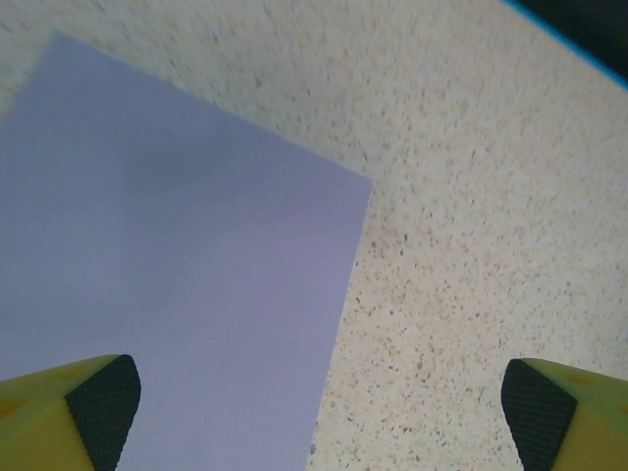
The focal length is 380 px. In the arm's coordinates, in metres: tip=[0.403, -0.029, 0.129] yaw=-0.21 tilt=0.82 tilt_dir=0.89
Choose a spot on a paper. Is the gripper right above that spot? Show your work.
Paper: at (178, 237)
Where the gripper would land: (220, 349)
Gap right in the image ≈ -0.025 m
Gap up in the image ≈ 0.057 m
Image right, in the arm's axes = (cos(yaw), sin(yaw)) = (cos(-0.21), sin(-0.21)) = (0.978, -0.208)
Image up, in the arm's axes = (-sin(yaw), cos(yaw)) = (0.208, 0.978)
Move = gap right × image right + gap up × image up = -0.025 × (0.978, -0.208) + 0.057 × (0.208, 0.978) = (-0.013, 0.061) m
Target = tip + move = (0.403, -0.029) + (-0.013, 0.061) = (0.390, 0.032) m
Distance to move = √((-0.013)² + 0.061²) = 0.062 m
Lined up (within 0.02 m)? 0.062 ≥ 0.02, so no
